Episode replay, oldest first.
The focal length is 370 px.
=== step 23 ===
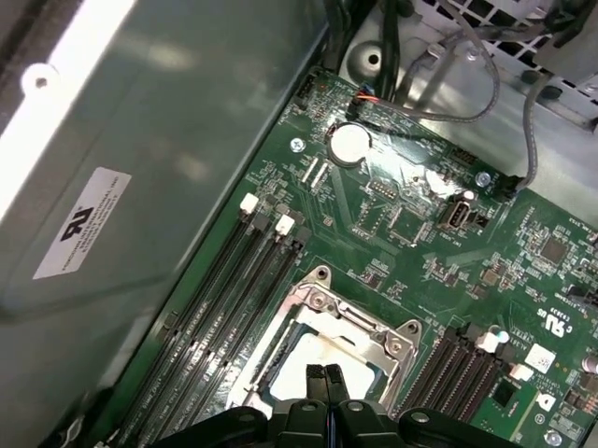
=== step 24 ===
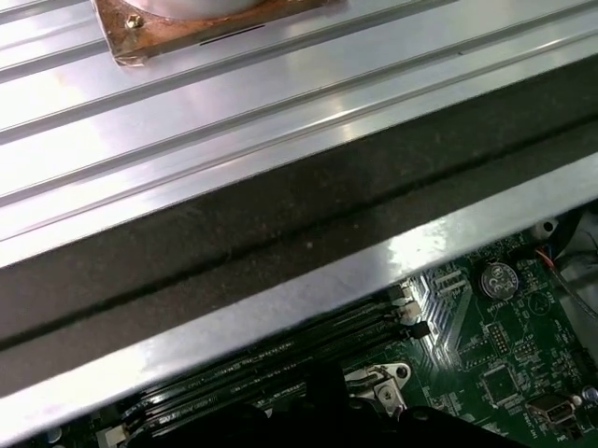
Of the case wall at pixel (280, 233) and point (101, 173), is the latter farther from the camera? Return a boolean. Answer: True
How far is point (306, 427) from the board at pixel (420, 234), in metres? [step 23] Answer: Around 0.132m.
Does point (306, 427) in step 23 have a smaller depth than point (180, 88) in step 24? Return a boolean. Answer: True
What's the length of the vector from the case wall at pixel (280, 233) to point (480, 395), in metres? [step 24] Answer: Around 0.191m.
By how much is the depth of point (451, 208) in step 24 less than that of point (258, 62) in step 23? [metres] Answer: 0.091m.
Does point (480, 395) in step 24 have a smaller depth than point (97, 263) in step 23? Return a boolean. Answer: False
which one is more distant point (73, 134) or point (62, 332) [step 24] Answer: Point (73, 134).
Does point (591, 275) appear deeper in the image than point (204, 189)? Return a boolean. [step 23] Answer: True
